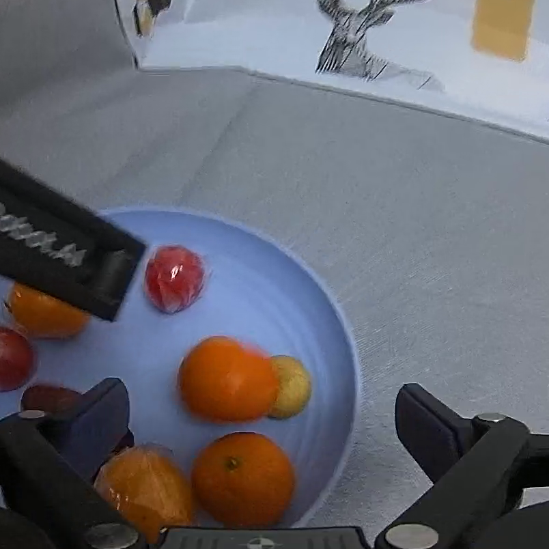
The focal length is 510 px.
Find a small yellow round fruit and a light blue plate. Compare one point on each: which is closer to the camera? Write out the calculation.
Small yellow round fruit: at (296, 388), depth ≈ 20.8 cm
Light blue plate: at (261, 296), depth ≈ 25.3 cm
Compare the depths: 20.8 < 25.3
Closer: small yellow round fruit
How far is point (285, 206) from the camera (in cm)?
32.2
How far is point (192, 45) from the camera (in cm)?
48.1
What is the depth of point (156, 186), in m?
0.332
